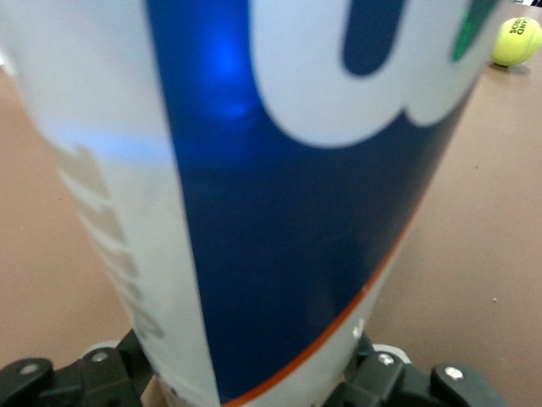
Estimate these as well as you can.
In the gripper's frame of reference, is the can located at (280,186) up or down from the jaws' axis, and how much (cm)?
Up by 7.4cm
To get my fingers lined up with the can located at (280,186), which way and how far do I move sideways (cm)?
Right by 1.2cm
